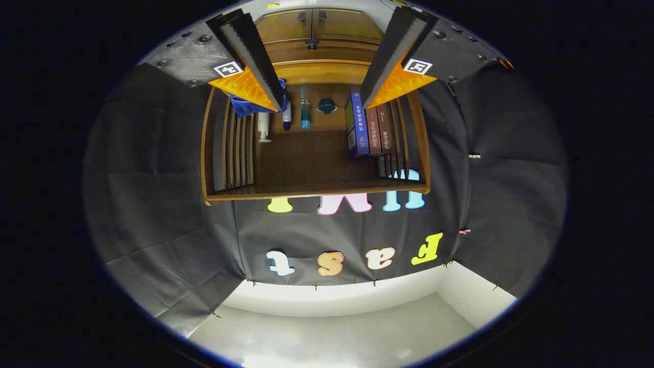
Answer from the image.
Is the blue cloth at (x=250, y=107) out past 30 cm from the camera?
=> yes
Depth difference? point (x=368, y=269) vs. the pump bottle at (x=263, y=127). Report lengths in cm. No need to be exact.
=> 52 cm
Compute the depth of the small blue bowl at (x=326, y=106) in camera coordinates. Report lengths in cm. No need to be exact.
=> 56 cm
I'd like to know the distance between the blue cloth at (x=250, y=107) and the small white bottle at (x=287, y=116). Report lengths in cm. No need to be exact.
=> 15 cm
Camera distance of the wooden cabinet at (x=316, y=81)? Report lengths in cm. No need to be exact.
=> 44 cm
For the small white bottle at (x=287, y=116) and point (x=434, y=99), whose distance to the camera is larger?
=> point (x=434, y=99)
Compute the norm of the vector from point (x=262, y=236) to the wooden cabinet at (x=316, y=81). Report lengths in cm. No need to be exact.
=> 114 cm
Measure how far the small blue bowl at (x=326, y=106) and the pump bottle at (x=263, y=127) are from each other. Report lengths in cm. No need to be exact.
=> 25 cm
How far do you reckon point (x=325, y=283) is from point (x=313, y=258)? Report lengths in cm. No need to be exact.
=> 36 cm
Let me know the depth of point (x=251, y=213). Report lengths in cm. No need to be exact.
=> 107 cm
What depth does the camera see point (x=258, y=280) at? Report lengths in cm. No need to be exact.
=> 117 cm
